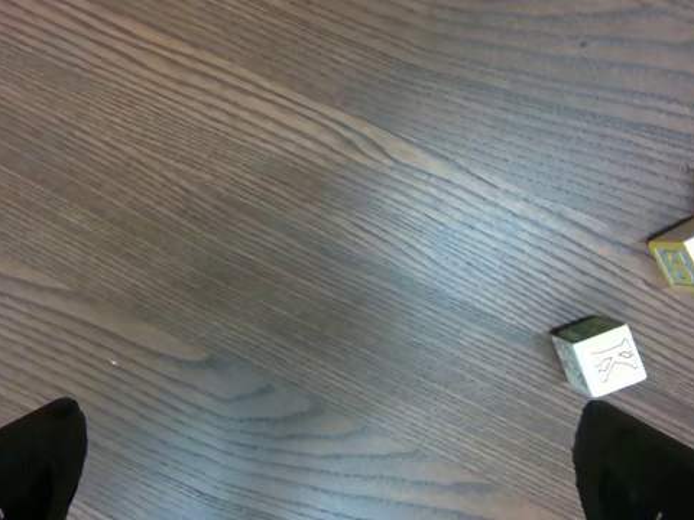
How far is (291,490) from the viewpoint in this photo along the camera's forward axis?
0.913 feet

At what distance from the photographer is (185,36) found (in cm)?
27.1

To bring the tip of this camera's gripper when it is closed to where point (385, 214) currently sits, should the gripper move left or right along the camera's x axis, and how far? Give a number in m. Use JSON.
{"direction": "right", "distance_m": 0.028}

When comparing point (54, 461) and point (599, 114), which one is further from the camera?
point (599, 114)

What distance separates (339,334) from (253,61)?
0.167 meters

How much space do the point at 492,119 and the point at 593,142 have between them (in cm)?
5.9

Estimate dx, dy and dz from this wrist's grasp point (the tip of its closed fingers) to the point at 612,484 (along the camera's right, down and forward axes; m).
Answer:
(0.052, 0.005, -0.011)

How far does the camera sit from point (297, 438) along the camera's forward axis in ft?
0.910

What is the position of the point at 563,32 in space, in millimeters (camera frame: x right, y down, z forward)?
(122, -129, 271)

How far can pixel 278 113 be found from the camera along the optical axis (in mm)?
272

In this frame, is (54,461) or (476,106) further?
(476,106)

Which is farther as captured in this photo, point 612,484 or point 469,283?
point 469,283

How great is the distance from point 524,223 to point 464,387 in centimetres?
10.1

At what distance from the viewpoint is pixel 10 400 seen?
10.91 inches

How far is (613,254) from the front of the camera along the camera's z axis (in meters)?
0.274

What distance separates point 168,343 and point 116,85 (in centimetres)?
15.7

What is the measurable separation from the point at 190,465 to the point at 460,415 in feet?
0.539

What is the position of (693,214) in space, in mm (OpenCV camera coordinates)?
(195, -26, 273)

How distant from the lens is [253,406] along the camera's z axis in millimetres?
277

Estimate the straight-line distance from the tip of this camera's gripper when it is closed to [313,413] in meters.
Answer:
0.191

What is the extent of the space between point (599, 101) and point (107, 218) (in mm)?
293

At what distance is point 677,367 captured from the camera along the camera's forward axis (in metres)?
0.276

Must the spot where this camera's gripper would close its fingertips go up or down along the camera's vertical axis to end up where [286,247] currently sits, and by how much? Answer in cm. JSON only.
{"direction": "up", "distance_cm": 4.1}

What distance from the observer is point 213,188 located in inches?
10.76

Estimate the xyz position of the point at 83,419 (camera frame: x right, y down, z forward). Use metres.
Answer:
(-0.054, 0.032, 0.092)
